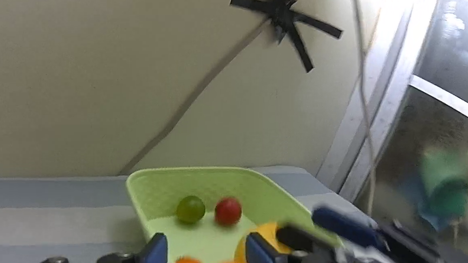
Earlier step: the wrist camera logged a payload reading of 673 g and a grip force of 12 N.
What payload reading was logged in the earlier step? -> 673 g
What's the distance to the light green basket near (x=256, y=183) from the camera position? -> Approx. 36 cm
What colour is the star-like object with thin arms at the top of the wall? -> Black
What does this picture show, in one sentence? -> A light green bowl holding red, green and orange-yellow fruit-like items sits on a grey striped surface by a pale wall, with dark gripper parts in the foreground.
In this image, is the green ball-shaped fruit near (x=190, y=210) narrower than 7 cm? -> Yes
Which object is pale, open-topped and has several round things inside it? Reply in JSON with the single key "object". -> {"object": "bowl"}
